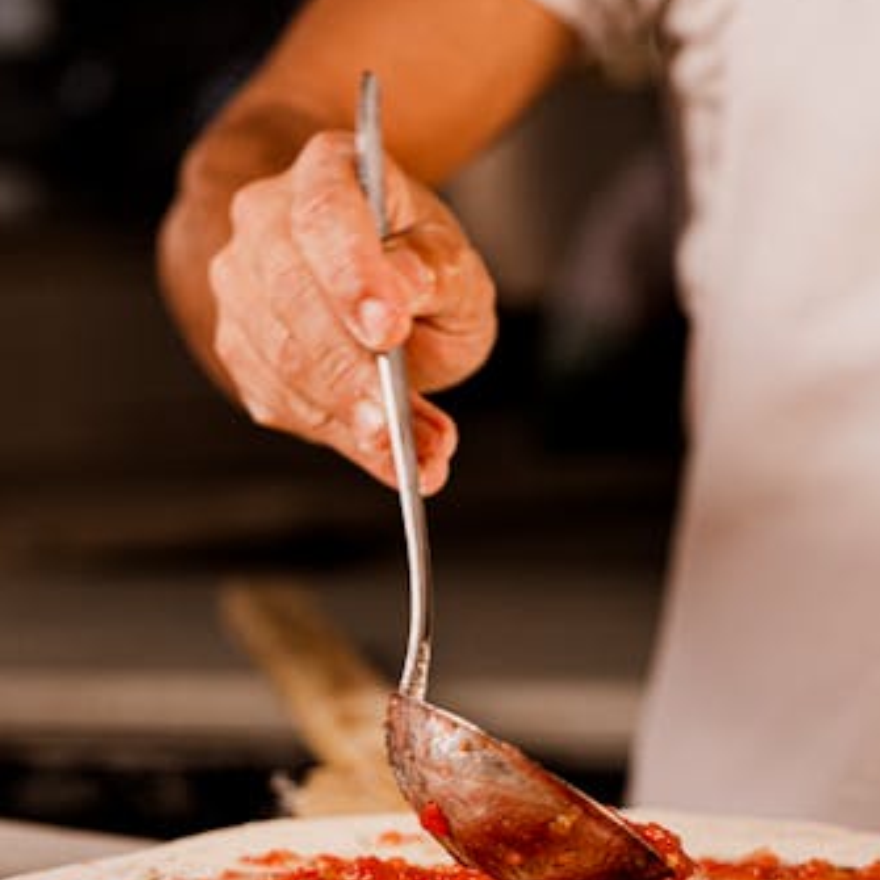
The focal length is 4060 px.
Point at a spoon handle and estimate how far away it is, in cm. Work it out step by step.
Pixel: (397, 405)
Edge pixels: (366, 74), (418, 700)
Size in pixels = sqrt((418 - 366)^2 + (700 - 74)^2) = 628 px
Real size: about 21.2 cm
Distance from the camera = focal length * real size / size in pixels = 4060 * 21.2 / 628 = 137.1 cm
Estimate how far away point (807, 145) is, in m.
1.72
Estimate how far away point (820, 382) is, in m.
1.73
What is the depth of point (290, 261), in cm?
139.6
